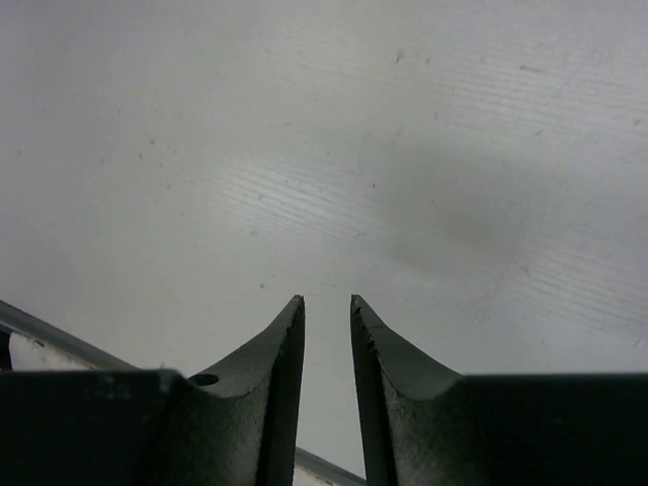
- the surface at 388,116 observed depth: 20.8 cm
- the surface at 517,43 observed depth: 18.1 cm
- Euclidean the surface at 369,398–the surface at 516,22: 17.8 cm
